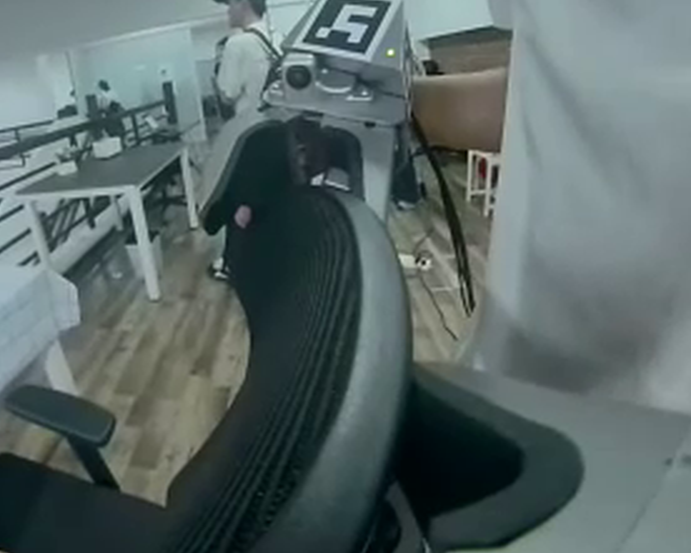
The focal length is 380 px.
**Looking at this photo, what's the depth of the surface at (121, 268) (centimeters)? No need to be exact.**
I'd say 232 cm.

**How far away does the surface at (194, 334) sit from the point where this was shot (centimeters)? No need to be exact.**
The surface at (194, 334) sits about 181 cm away.

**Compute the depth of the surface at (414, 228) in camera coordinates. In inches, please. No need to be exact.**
The depth is 114 in.

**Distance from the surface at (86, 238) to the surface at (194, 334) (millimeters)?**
That's roughly 1537 mm.

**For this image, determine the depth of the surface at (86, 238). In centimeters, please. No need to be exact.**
Roughly 250 cm.

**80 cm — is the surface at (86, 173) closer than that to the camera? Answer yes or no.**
No

